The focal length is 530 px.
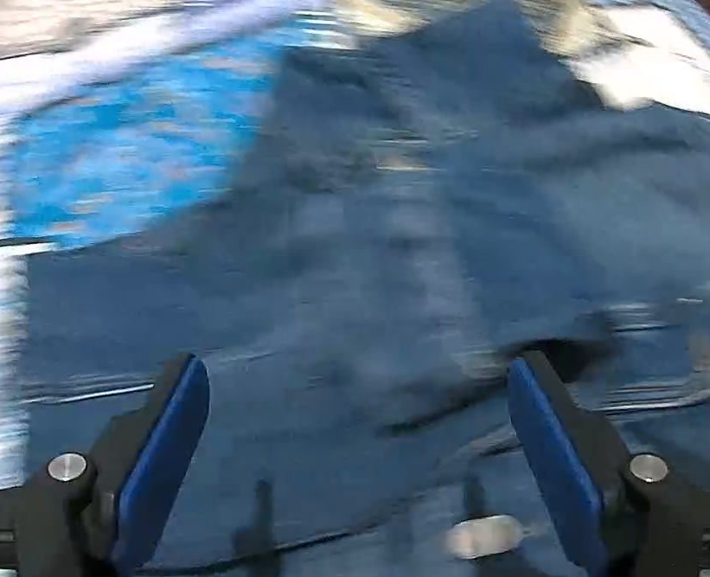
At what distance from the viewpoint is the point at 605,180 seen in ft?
0.911

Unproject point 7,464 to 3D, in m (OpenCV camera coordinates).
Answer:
(-0.195, 0.106, 0.243)

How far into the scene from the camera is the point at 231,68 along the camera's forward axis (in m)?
0.343

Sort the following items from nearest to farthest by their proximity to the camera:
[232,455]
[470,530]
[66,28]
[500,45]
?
[470,530] < [232,455] < [500,45] < [66,28]

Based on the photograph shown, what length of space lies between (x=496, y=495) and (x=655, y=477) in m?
0.136

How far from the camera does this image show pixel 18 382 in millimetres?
266

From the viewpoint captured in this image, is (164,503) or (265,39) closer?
(164,503)

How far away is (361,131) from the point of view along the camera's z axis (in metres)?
0.305

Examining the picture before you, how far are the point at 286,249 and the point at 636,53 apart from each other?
301 mm

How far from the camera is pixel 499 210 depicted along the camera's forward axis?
0.280m

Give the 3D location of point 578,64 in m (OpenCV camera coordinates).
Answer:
(0.163, -0.159, 0.337)

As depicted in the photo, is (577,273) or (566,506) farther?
(577,273)

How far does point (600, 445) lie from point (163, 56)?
38.3 centimetres

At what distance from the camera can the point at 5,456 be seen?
0.244 m

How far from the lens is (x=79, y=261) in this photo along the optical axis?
0.317 metres

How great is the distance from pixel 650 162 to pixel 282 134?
0.727ft

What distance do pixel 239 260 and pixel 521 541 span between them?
0.209 m

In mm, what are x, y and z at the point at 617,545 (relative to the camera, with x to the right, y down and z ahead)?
(39, 40, 66)

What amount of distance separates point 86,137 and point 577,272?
334 mm

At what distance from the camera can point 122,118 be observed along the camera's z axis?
0.344m

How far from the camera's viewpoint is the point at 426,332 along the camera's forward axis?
246mm

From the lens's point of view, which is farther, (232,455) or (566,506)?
(232,455)

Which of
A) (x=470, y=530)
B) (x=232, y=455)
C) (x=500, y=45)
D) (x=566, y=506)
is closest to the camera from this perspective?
(x=566, y=506)
